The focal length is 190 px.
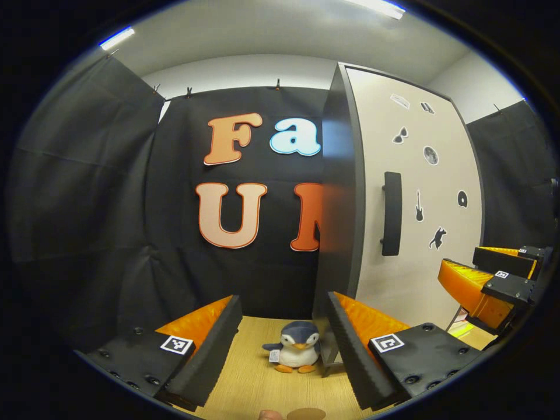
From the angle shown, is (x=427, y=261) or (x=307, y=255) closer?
(x=427, y=261)

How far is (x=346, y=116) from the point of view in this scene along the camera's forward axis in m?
0.342

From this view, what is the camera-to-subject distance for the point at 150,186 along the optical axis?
0.780m

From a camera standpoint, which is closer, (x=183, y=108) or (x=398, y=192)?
(x=398, y=192)

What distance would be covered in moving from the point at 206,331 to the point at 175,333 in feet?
0.065

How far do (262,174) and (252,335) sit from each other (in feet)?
2.550

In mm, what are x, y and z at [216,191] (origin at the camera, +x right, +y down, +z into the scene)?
(-288, -97, 802)

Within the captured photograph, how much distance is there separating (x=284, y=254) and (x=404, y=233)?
0.538 metres

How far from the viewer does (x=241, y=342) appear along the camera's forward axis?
520 millimetres

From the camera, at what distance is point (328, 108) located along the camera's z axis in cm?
54.0

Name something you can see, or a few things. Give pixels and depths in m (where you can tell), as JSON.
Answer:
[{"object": "small plush penguin", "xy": [296, 347], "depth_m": 0.355}, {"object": "wooden table", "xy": [254, 379]}, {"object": "round brown coaster", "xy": [306, 415]}, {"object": "cabinet", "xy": [416, 262], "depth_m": 0.275}]

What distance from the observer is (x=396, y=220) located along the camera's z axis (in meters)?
0.248

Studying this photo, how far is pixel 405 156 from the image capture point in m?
0.288

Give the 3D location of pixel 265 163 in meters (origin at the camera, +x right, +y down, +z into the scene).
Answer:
(-0.067, -0.240, 0.812)

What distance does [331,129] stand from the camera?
510mm

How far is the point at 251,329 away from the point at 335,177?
0.731 metres

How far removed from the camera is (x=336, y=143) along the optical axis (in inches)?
17.50

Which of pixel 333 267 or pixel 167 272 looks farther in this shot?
pixel 167 272
